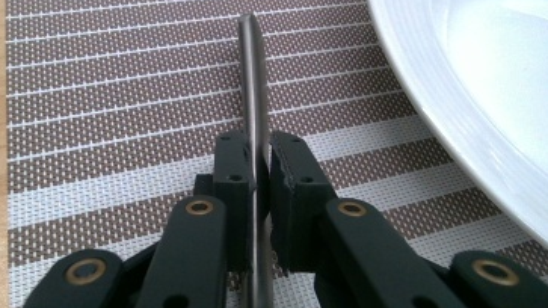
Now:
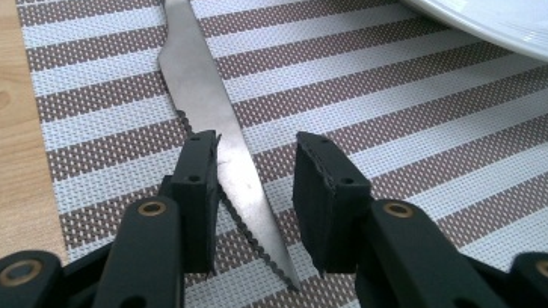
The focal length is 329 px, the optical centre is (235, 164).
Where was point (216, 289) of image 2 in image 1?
out of view
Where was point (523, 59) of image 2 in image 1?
out of view
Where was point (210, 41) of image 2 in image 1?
hidden
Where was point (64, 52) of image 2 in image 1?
[54, 234]
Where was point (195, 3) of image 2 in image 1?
hidden
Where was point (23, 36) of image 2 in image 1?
[8, 208]
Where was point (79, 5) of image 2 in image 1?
[82, 159]
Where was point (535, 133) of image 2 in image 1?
out of view
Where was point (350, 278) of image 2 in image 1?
on the gripper
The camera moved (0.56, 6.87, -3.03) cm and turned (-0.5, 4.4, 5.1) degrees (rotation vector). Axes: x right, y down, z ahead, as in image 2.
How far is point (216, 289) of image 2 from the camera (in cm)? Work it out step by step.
Same point in image 1: out of view, so can't triangulate
Depth ≈ 9.9 cm
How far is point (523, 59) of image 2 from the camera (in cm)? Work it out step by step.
Same point in image 1: out of view, so can't triangulate
Depth ≈ 16.2 cm
